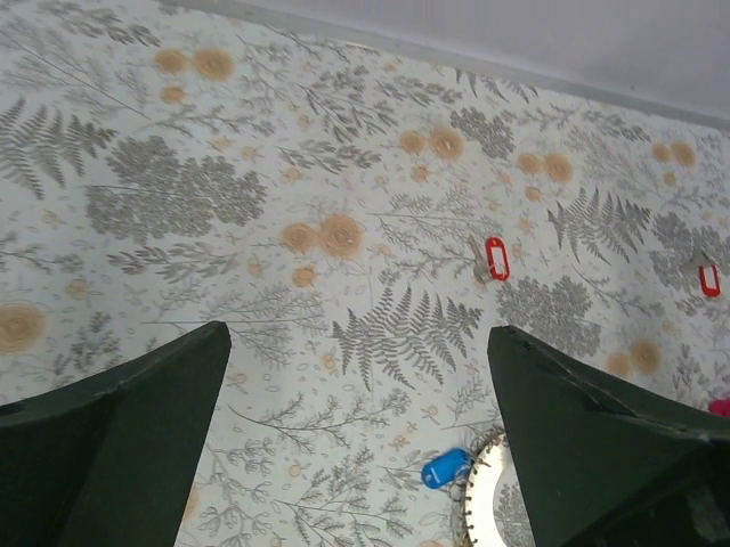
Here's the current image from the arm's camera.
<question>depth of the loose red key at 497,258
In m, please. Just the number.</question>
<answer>0.474</answer>
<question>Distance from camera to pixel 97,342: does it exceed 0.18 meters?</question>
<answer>Yes</answer>
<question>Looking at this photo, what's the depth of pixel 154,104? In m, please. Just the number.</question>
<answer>0.421</answer>
